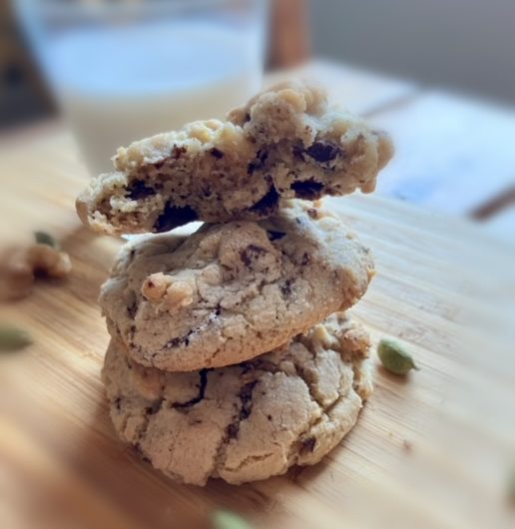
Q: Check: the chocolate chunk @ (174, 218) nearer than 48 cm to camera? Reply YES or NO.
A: YES
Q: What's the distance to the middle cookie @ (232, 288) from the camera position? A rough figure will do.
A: Somewhere near 27 cm.
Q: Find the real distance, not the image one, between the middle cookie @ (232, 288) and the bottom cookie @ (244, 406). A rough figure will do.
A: Roughly 3 cm.
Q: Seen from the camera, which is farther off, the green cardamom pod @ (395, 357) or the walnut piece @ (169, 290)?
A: The green cardamom pod, I'd say.
